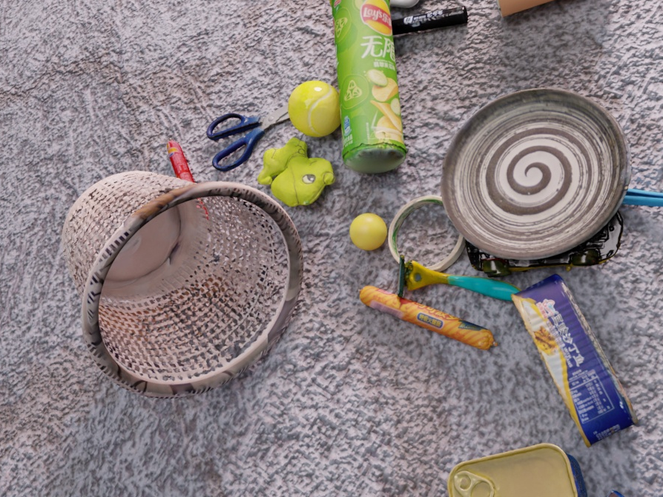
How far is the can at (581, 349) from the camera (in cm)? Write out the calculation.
Opposite edges: (536, 284), (613, 434)
Physical span ≈ 14.8 cm
Apparent span = sqrt((613 - 536)^2 + (434 - 284)^2) = 169 px
Focal length ≈ 680 px
Distance = focal length * physical span / apparent span = 680 * 14.8 / 169 = 59.6 cm
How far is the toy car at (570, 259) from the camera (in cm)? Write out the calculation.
Opposite edges: (469, 262), (623, 230)
Physical span ≈ 15.2 cm
Apparent span = sqrt((623 - 469)^2 + (262 - 230)^2) = 157 px
Distance = focal length * physical span / apparent span = 680 * 15.2 / 157 = 65.8 cm
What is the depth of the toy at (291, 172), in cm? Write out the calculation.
Opposite edges: (265, 151), (320, 195)
Physical span ≈ 8.3 cm
Apparent span = sqrt((320 - 265)^2 + (195 - 151)^2) = 70 px
Distance = focal length * physical span / apparent span = 680 * 8.3 / 70 = 80.6 cm
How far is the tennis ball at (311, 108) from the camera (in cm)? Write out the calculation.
Opposite edges: (314, 80), (314, 137)
Physical span ≈ 6.7 cm
Apparent span = 137 - 80 = 57 px
Distance = focal length * physical span / apparent span = 680 * 6.7 / 57 = 79.9 cm
